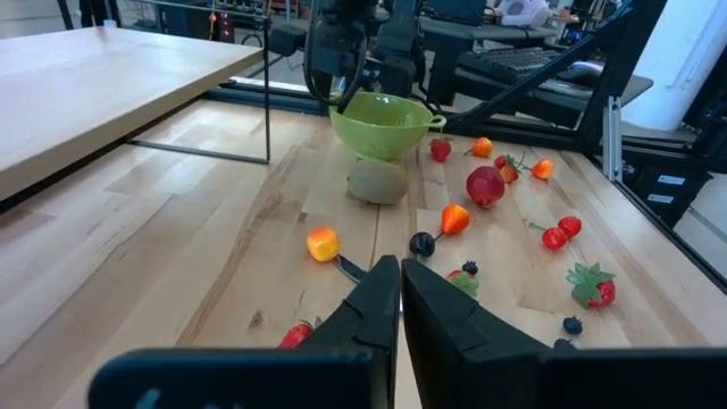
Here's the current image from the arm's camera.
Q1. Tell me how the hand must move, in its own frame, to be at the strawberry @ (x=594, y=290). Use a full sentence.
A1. The TCP reaches the strawberry @ (x=594, y=290) after a tool-frame translation of 193 mm right, 125 mm down and 186 mm forward.

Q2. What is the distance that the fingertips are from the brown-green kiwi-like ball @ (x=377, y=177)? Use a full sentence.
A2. Measured from the fingertips, the brown-green kiwi-like ball @ (x=377, y=177) is 320 mm away.

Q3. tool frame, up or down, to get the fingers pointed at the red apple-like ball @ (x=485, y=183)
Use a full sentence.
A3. To aim directly at the red apple-like ball @ (x=485, y=183), the end effector must shift, in its own frame, down.

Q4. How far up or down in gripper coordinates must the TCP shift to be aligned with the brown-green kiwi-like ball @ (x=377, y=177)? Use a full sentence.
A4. For the arm to point straight at the brown-green kiwi-like ball @ (x=377, y=177), its up/down shift in the gripper frame is 56 mm down.

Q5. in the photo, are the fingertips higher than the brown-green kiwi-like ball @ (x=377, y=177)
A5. No.

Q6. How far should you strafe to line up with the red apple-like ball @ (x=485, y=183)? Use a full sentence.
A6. The lateral offset of the red apple-like ball @ (x=485, y=183) from the gripper fingertips is 134 mm right.

